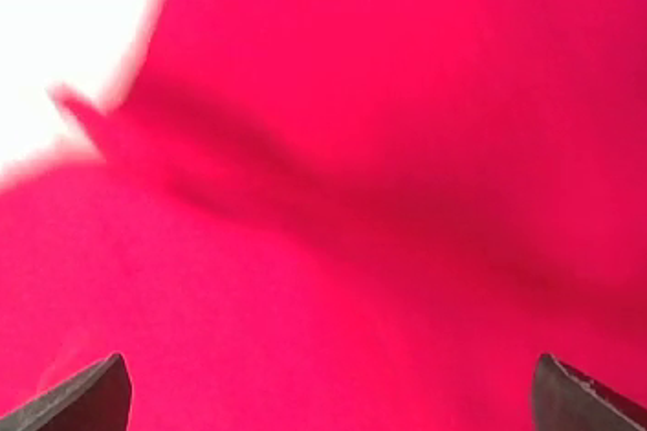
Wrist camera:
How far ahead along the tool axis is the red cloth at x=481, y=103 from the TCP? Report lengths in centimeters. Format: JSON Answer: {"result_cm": 7.5}
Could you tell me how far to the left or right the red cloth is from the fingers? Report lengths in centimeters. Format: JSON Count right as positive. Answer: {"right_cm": 4.0}
